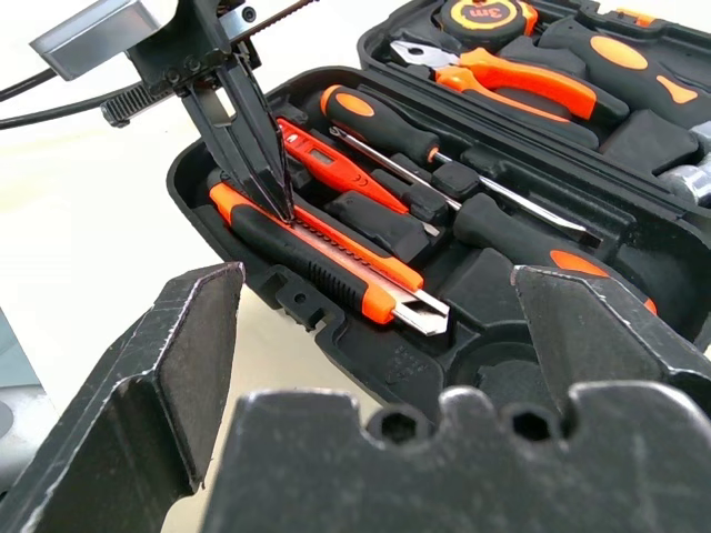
Which is closer to where the photo was taken from, the spot at x=122, y=41 or the spot at x=602, y=376? the spot at x=602, y=376
Is the spot at x=621, y=207 nearer the camera than the spot at x=509, y=360 is? Yes or no? no
Which is closer: the spot at x=277, y=274, the spot at x=394, y=146? the spot at x=277, y=274
